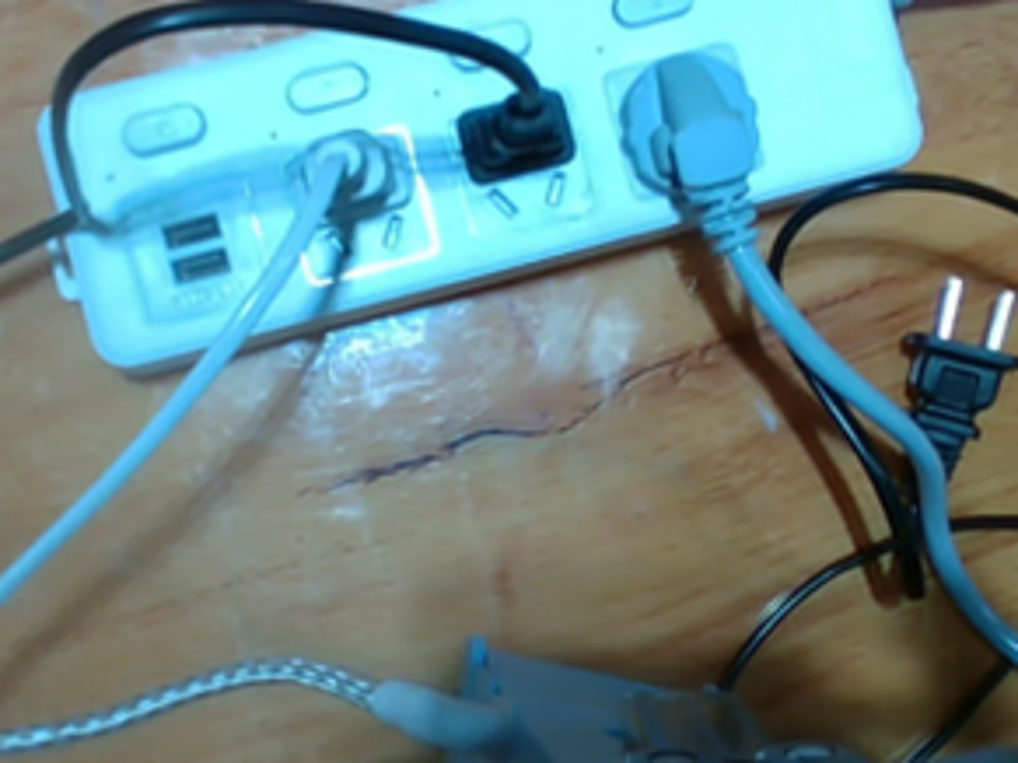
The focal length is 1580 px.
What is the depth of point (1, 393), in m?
0.421
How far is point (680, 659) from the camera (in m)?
0.420
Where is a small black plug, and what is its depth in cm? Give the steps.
Position in the image: (956, 379)
Opposite edges: (907, 337), (994, 391)
Size in pixels = √((994 − 907)² + (391 − 337)²) = 102 px
Physical size ≈ 2.5 cm
Depth = focal length × physical size / size in pixels = 1580 × 2.5 / 102 = 38.7 cm
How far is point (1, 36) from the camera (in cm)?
42.5
